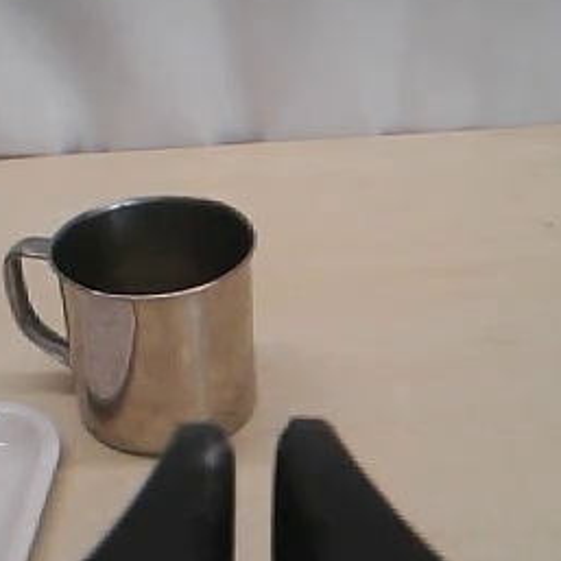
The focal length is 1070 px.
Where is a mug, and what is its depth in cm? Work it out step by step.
Position in the image: (153, 271)
Endpoints: (128, 201), (128, 450)
Size in the image = 450 - 201 = 249 px
Physical size: about 10.4 cm
Distance from the camera = focal length * physical size / size in the image = 1070 * 10.4 / 249 = 44.7 cm
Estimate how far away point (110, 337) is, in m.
0.406
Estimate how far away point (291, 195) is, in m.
0.639
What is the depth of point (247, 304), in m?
0.430
